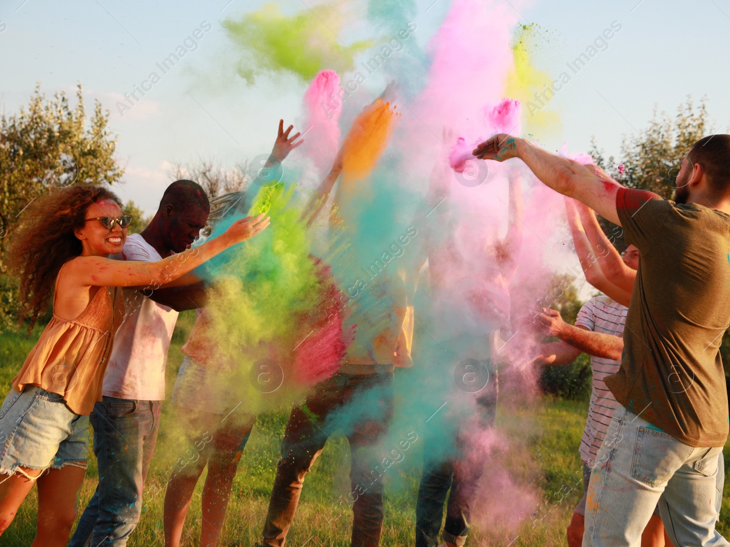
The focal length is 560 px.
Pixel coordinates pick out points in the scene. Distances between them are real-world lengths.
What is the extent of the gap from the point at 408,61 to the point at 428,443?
2.08m

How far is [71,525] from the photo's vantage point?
2376 millimetres

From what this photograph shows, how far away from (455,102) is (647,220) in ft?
4.22

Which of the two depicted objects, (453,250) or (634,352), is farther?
(453,250)

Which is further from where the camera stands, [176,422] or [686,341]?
[176,422]

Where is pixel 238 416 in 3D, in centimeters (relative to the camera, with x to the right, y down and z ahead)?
(-64, 72, 282)

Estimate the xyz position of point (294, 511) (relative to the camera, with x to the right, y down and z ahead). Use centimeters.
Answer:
(-36, 121, 286)

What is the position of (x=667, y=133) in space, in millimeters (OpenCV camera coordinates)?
(5137, -2386, 9497)

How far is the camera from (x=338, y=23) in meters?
2.82

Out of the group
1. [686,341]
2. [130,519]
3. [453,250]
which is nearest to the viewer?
[686,341]

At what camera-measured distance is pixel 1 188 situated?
1003cm

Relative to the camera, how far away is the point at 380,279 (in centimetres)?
290

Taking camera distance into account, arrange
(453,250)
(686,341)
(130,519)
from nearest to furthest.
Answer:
(686,341)
(130,519)
(453,250)

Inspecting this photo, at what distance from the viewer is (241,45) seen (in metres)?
2.81

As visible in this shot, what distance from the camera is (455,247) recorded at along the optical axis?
3.11 m

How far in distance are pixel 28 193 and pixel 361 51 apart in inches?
374

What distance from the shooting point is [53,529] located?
91.6 inches

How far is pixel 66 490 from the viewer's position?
93.1 inches

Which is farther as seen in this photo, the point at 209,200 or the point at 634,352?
the point at 209,200

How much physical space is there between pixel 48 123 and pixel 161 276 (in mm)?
10107

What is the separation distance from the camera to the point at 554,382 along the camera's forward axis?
3.46 meters

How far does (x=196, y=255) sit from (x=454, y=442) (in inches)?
70.4

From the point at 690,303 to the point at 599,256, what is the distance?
82 centimetres
